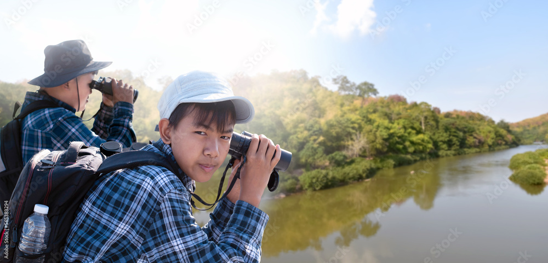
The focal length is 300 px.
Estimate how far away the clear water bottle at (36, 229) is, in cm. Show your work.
Endpoints: (42, 204), (30, 255)
Actual size ~ 9.7 cm
Size in the image = sqrt((42 - 30)**2 + (255 - 204)**2) = 52 px
Depth = focal length * actual size / size in the image = 300 * 9.7 / 52 = 56.0 cm
